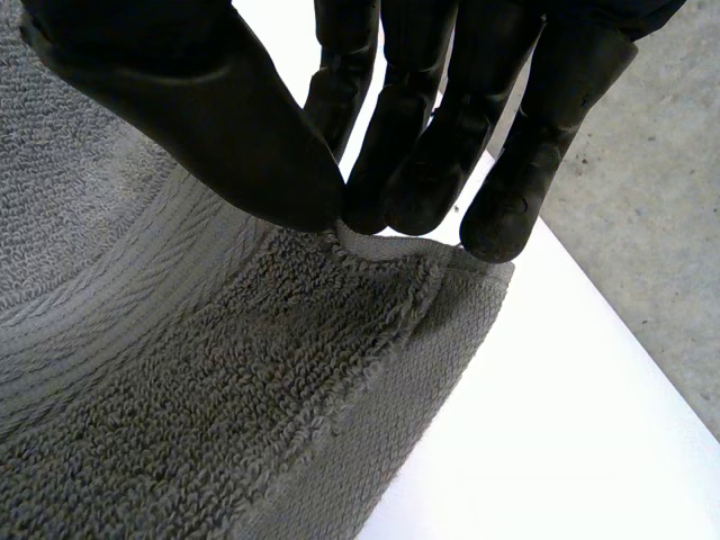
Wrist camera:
### For this image, determine the depth of the spot at (531, 360).
37.6 cm

### Which is nearer to us in this shot, the spot at (639, 287) or the spot at (595, 408)?
The spot at (595, 408)

### Let me know the depth of the spot at (716, 298).
45.6 cm

### Range to the spot at (531, 385)?
36.0 cm

### the depth at the spot at (659, 136)?
46.3 cm

### Between the spot at (531, 360) and the spot at (716, 298), how far is it?
24.3 cm

